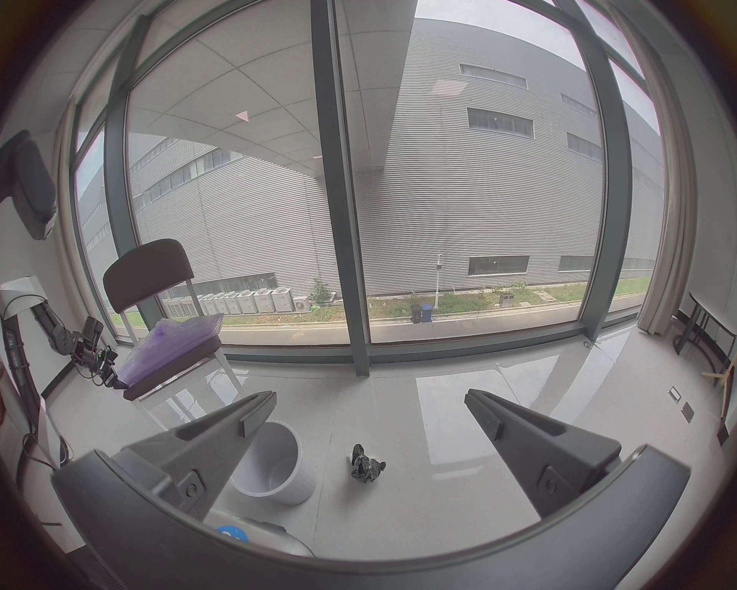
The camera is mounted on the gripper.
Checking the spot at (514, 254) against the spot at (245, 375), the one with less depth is the spot at (514, 254).
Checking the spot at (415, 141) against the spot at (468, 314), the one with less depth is the spot at (415, 141).
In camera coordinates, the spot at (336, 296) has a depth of 36.8 in.
